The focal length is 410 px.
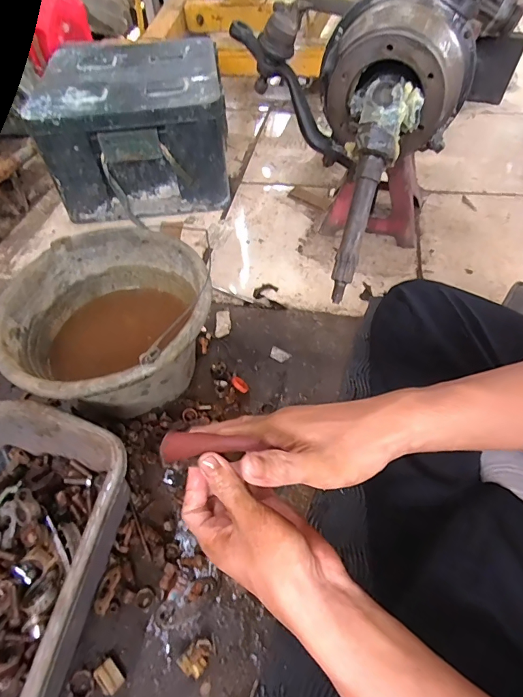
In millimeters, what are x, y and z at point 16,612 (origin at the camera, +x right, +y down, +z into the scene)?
(-228, 245, 378)

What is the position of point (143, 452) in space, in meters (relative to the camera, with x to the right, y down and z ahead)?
(-0.156, 0.137, 0.537)

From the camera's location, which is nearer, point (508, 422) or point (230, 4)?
point (508, 422)

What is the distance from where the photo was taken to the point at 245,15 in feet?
4.300

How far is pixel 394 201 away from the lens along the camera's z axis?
0.775m

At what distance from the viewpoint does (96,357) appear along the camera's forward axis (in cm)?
55.4

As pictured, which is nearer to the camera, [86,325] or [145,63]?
[86,325]

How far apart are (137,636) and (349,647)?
0.285 metres

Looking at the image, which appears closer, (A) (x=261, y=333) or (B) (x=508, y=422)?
(B) (x=508, y=422)

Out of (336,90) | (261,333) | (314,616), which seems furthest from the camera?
(261,333)

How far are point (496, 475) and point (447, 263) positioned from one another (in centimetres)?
45.2

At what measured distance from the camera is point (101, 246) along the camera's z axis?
549mm

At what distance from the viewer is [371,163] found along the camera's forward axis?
1.628 feet

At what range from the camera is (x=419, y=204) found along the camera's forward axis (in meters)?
0.883

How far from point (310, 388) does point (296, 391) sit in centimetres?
2.1

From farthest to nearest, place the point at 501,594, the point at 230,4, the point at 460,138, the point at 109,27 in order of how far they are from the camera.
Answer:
the point at 109,27 → the point at 230,4 → the point at 460,138 → the point at 501,594

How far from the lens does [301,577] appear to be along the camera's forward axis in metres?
0.259

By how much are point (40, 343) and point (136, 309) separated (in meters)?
0.132

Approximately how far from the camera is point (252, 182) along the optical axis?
0.972 meters

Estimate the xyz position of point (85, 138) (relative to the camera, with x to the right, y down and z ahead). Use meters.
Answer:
(-0.324, -0.387, 0.751)

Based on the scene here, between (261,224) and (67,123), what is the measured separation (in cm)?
39.7

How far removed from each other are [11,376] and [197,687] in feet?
1.185

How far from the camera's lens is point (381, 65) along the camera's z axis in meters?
0.481
